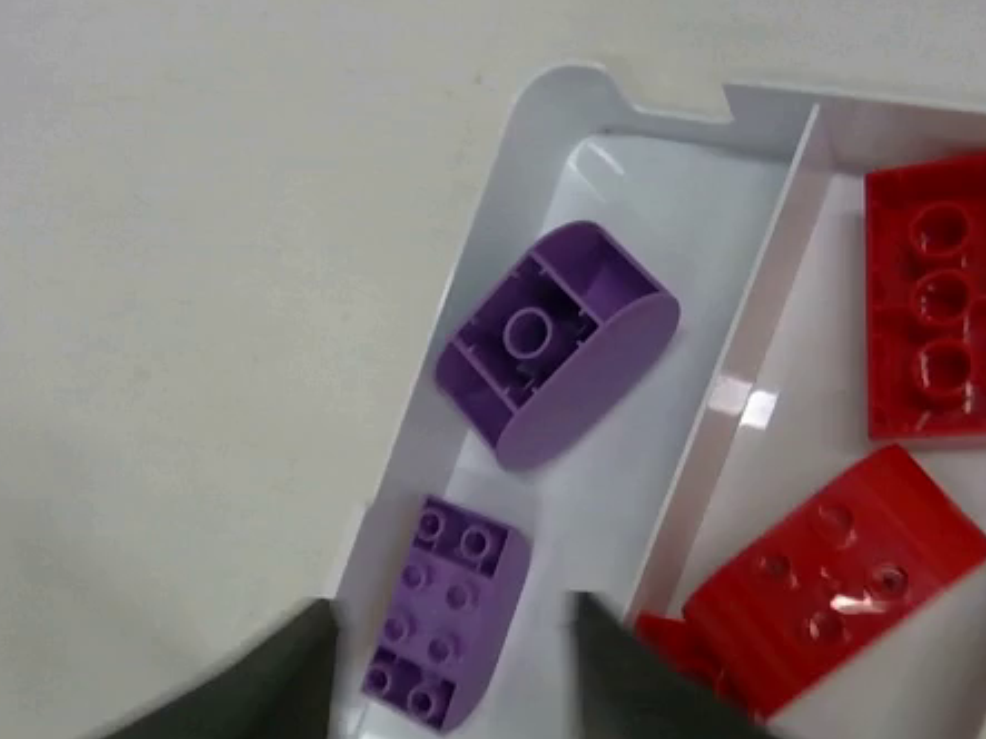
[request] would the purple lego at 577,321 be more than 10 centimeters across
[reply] no
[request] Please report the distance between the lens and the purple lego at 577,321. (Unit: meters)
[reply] 0.222
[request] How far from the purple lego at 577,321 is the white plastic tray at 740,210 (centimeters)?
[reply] 6.2
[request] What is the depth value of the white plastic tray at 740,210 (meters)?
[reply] 0.242
